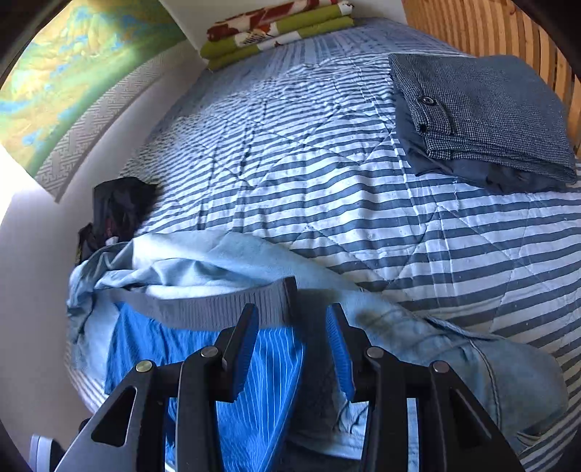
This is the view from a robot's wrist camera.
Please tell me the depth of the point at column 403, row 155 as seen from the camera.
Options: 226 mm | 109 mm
226 mm
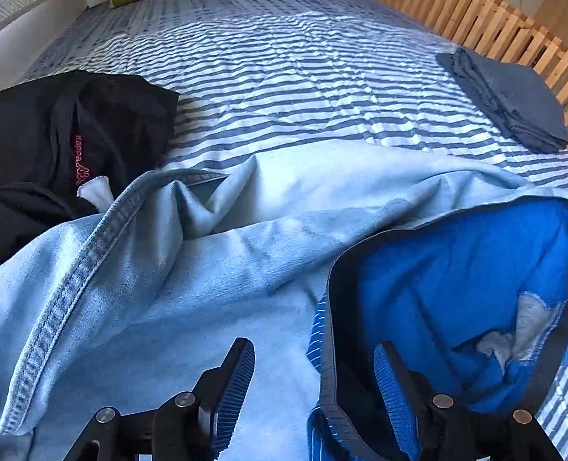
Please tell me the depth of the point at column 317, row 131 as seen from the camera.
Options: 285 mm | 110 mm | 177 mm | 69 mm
285 mm
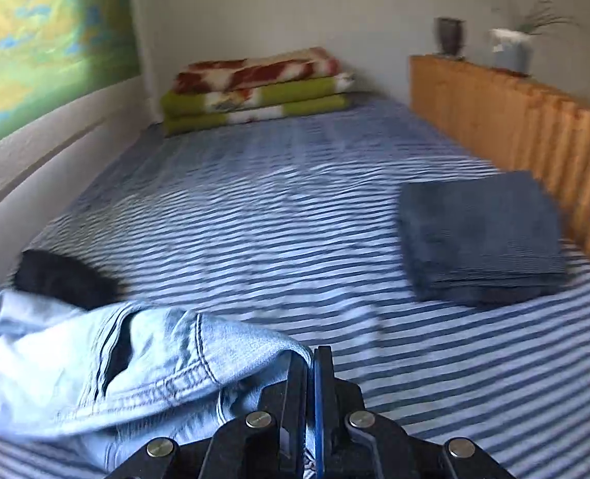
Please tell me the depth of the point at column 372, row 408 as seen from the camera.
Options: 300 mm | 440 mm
300 mm
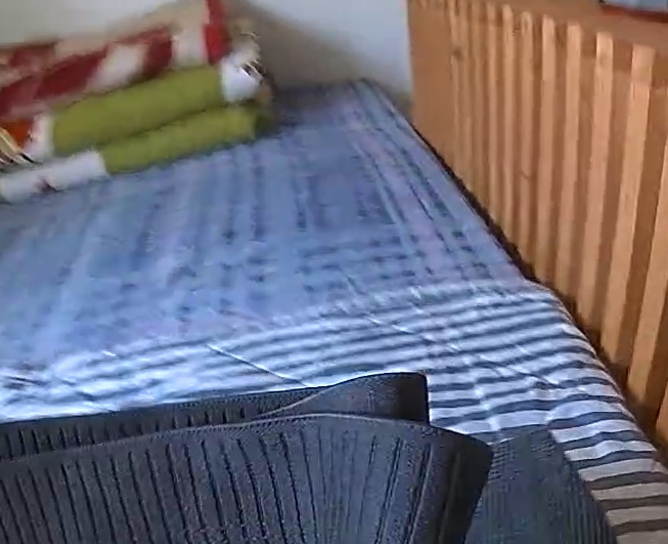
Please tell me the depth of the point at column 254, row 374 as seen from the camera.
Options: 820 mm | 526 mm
526 mm
